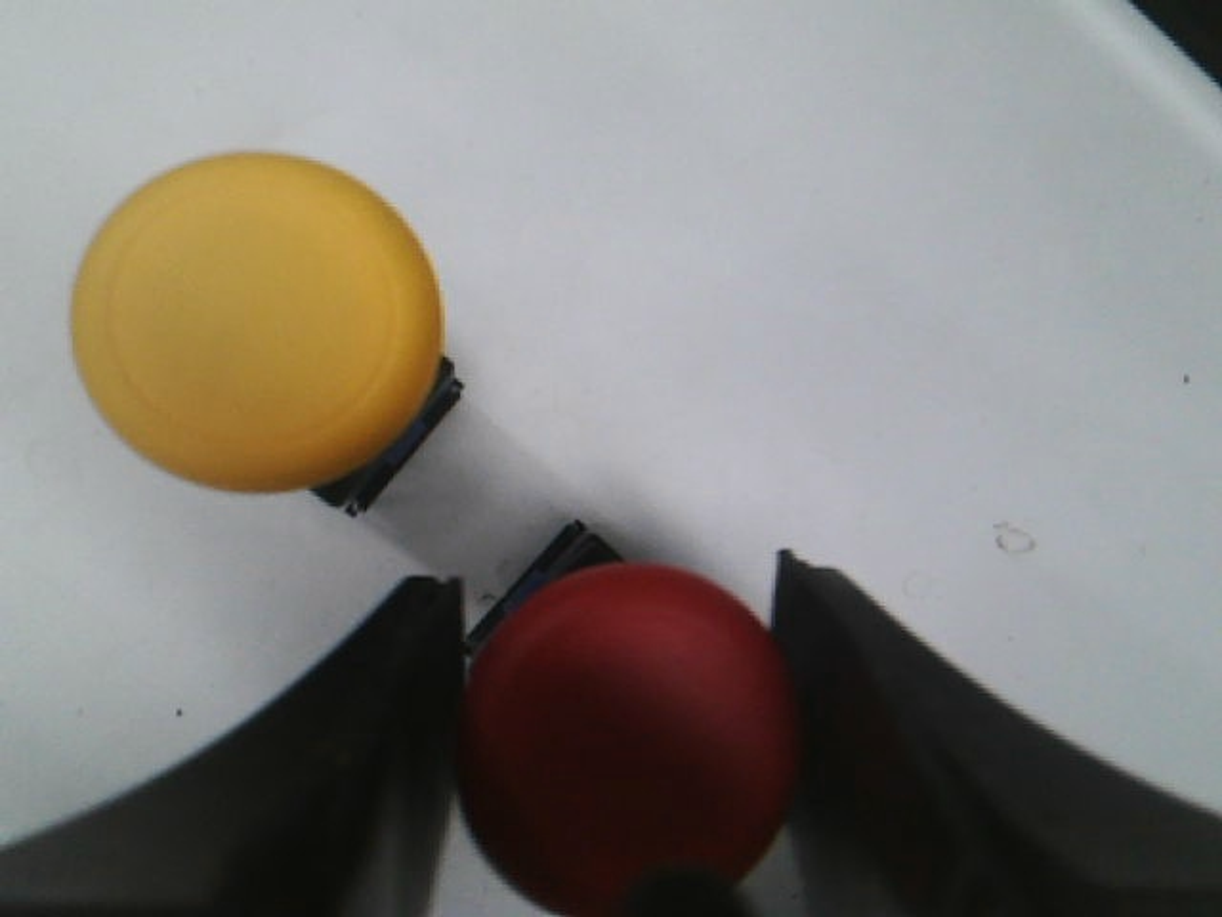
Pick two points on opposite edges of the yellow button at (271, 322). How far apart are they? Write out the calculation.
Physical size ≈ 3.8 cm
Edges: (155, 465), (375, 195)
Apparent size = √((375 - 155)² + (465 - 195)²) = 348 px
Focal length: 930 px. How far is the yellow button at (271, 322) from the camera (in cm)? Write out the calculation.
Depth = focal length × physical size / apparent size = 930 × 3.8 / 348 = 10.2 cm
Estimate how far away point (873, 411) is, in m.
0.195
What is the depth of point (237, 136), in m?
0.178
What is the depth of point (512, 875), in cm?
10.1
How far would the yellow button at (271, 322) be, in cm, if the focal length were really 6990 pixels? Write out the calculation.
Depth = focal length × physical size / apparent size = 6990 × 3.8 / 348 = 76.3 cm
